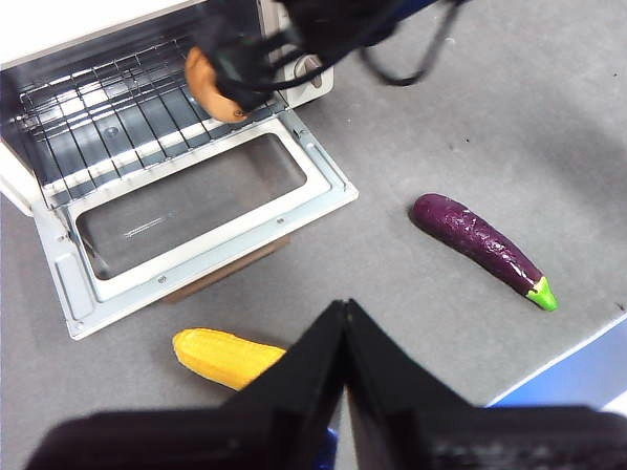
Operator: Taking the top-left corner as the origin, which would have the minimum y pixel coordinate, the eggplant or the yellow corn cob?
Robot: the eggplant
Operator: If this photo were printed on thin paper and viewed through the back against a light, would the eggplant appear to the right or left of the yellow corn cob?
Robot: left
Operator: Treated as a south-up map, would the eggplant lie to the north of the yellow corn cob?
Robot: no
Operator: Suppose the arm on whichever side of the frame is closer handles the eggplant. Is that the right-side arm?
Robot: yes
Operator: When listing objects in order starting from the image's left edge, does the yellow corn cob come after or before the gripper?
Robot: before
